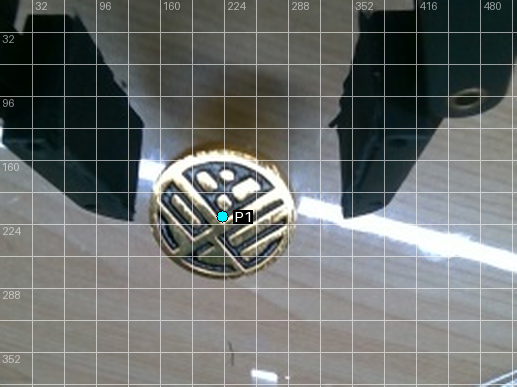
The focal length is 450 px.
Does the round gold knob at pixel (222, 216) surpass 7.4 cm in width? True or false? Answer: false
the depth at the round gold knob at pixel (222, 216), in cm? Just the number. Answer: 10.1
